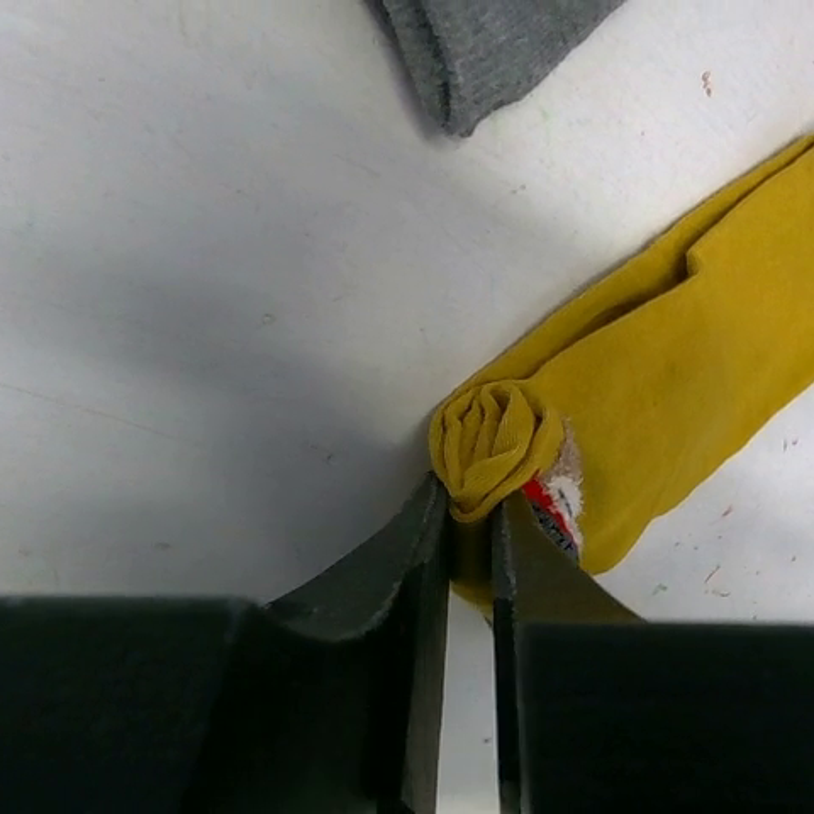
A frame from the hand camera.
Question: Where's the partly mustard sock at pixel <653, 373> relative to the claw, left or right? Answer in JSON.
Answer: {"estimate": "right"}

